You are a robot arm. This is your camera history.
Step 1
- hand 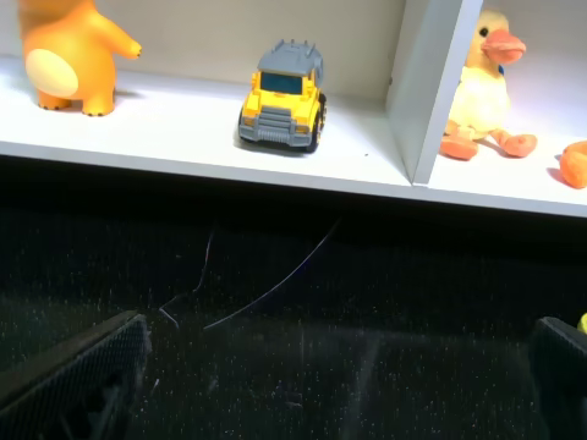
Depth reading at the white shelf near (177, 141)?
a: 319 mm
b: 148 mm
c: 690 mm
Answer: a
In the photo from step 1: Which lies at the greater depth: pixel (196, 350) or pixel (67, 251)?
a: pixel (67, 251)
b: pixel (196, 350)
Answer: a
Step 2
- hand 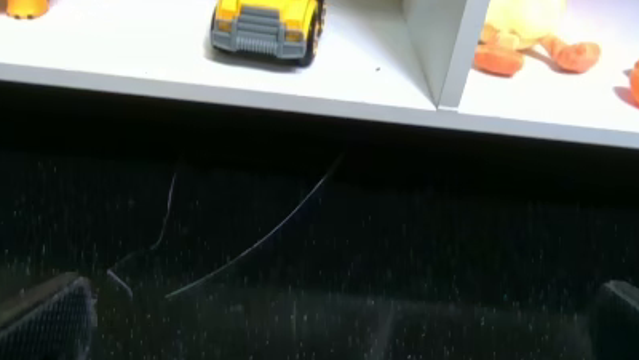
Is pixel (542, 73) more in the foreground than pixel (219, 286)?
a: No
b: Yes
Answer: a
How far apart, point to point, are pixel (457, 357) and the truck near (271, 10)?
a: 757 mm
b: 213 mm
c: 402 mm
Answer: b
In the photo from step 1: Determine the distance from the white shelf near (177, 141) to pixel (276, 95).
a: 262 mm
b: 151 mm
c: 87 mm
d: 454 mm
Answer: c
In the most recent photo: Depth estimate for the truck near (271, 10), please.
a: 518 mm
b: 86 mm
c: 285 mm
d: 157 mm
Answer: c
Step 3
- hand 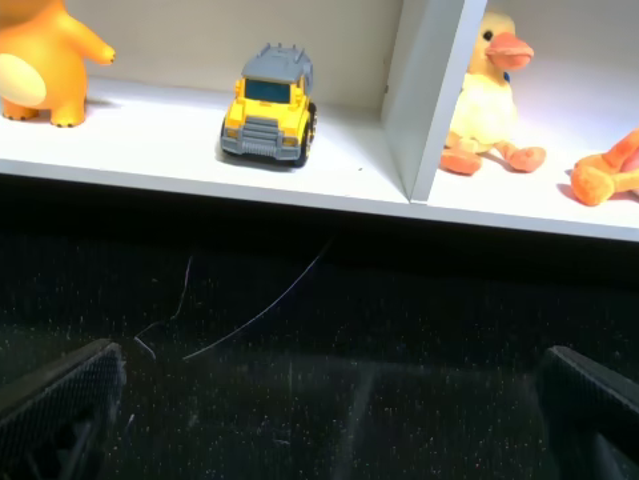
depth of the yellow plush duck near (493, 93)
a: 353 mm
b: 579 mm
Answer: a
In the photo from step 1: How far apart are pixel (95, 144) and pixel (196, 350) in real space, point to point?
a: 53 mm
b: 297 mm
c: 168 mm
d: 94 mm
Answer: c
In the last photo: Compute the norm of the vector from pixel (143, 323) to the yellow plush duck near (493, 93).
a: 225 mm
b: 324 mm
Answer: b
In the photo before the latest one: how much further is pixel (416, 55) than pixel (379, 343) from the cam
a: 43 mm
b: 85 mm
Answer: b
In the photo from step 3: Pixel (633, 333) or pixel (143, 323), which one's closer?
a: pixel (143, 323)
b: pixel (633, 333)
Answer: a
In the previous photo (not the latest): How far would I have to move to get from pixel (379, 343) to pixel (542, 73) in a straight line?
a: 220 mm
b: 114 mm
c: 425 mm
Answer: a
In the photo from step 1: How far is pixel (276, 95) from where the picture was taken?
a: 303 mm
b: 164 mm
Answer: a
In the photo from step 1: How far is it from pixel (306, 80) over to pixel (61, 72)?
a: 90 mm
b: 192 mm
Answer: b
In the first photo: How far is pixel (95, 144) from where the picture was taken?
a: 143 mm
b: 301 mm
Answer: b
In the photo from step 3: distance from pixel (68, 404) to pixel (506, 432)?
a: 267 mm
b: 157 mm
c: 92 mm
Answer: a
